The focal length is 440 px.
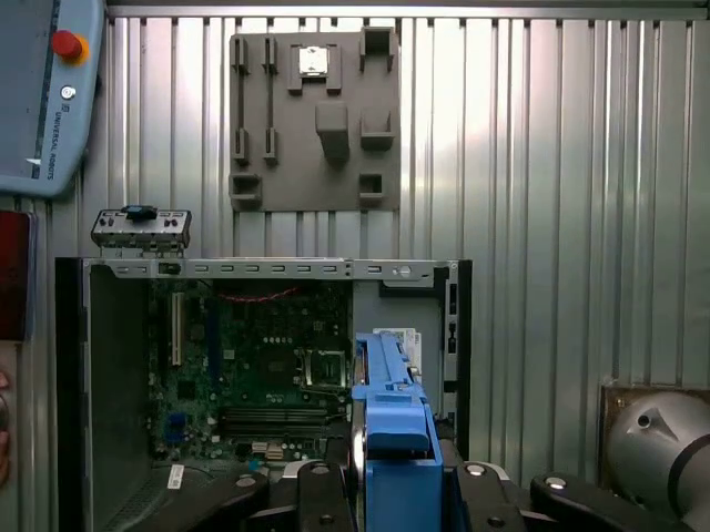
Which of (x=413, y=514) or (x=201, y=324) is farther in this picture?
(x=201, y=324)

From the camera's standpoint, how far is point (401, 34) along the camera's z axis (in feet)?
1.778

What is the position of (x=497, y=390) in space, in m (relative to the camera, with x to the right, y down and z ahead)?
(0.179, 0.149, 0.548)

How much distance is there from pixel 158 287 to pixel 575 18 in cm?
61.2

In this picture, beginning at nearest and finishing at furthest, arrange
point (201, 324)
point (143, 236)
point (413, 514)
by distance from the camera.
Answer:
point (413, 514), point (143, 236), point (201, 324)

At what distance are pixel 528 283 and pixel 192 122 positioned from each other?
1.523ft

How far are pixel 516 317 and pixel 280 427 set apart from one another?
0.320 meters

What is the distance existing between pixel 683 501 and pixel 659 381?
0.149 meters

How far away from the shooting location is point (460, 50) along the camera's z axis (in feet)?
1.773

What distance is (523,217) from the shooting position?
0.544m

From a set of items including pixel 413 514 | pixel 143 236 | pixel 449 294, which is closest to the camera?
pixel 413 514

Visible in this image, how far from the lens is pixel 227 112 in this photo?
543 mm

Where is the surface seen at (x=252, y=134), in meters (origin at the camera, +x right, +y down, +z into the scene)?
(-0.125, -0.167, 0.535)

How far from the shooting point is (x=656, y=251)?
54.3 cm

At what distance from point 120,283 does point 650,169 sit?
633 millimetres

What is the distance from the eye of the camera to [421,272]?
0.373 m

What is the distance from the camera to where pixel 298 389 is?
533mm

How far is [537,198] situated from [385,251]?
200mm

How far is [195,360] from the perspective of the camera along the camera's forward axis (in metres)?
0.534

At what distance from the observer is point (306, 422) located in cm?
53.0

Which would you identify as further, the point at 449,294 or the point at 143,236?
the point at 143,236

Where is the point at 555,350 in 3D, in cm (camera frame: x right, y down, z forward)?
(25.0, 9.9, 54.6)

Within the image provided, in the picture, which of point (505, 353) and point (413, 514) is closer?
point (413, 514)
